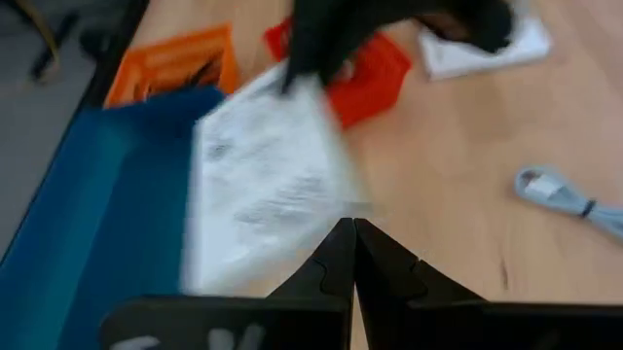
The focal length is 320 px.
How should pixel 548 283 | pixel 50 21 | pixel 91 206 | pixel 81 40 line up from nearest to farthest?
pixel 548 283
pixel 91 206
pixel 81 40
pixel 50 21

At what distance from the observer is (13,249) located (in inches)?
10.90

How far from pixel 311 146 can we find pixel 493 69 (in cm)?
30.5

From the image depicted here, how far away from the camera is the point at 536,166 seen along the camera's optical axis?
0.277 m

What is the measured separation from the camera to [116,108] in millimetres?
351

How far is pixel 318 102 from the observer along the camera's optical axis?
0.477 ft

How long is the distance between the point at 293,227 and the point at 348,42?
10.1 centimetres

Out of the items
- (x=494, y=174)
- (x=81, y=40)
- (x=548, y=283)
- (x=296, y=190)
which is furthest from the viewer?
(x=81, y=40)

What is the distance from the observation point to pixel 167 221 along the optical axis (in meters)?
0.334

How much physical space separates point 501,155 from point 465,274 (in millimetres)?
120

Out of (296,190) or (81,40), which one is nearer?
(296,190)

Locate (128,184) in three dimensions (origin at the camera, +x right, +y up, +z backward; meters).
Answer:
(-0.221, -0.007, -0.372)

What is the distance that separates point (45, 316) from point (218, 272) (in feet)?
0.932

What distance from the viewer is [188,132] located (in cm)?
38.1

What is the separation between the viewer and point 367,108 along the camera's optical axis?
327mm

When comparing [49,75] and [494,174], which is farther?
[49,75]

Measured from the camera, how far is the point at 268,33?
367 mm

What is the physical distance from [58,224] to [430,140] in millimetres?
383

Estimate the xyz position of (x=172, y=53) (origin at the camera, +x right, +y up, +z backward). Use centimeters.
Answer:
(-19.2, 16.9, -42.5)

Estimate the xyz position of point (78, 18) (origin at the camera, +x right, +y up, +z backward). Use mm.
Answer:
(-1924, 1299, -2541)

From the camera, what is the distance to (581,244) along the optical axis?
0.239 metres

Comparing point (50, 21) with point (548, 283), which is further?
point (50, 21)

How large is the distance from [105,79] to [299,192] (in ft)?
1.648
